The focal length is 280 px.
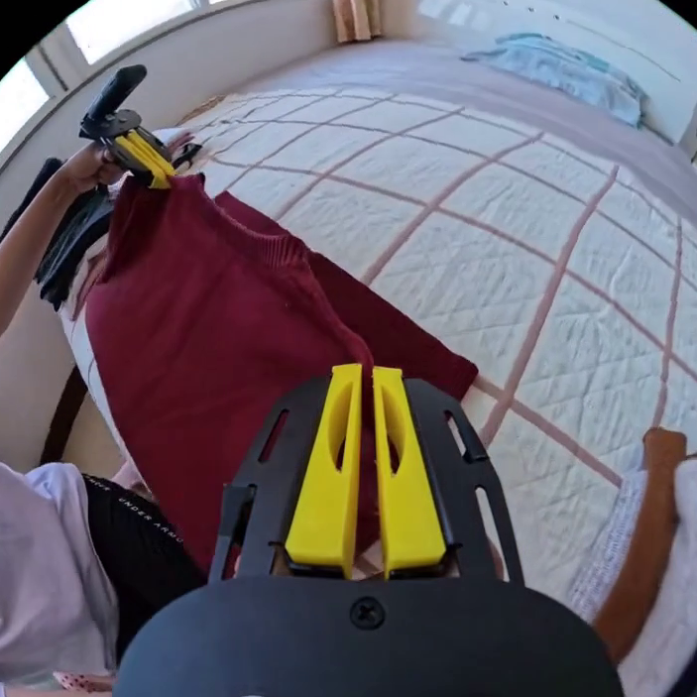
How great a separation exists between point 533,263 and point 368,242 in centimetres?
22.7

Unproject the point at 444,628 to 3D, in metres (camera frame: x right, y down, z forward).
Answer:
(0.017, 0.050, 0.031)

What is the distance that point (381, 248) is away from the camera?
1.206ft

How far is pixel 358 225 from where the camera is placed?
39.6 cm

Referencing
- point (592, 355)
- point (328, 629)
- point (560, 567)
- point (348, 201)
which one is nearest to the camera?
point (328, 629)

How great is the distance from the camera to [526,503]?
7.96 inches

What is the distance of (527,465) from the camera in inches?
8.62

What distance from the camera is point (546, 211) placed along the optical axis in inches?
14.31

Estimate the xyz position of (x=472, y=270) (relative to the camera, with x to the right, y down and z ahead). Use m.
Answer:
(0.153, -0.105, 0.329)

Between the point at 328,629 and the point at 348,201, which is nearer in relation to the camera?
the point at 328,629

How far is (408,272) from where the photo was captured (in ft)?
1.122

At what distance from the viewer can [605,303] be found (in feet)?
0.906

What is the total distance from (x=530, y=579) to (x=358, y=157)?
696mm

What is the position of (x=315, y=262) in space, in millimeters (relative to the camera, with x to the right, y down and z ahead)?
(-42, -110, 349)

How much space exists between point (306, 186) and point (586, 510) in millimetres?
620

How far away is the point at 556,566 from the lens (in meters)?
0.165

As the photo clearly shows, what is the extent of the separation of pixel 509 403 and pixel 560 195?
42.4 centimetres

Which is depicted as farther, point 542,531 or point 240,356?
point 240,356

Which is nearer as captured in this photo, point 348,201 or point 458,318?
point 458,318

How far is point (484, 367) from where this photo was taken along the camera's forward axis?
27.2cm

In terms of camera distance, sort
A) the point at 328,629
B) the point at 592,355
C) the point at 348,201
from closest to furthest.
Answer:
the point at 328,629
the point at 592,355
the point at 348,201

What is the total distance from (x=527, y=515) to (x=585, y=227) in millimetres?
453

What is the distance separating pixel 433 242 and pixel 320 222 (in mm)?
171
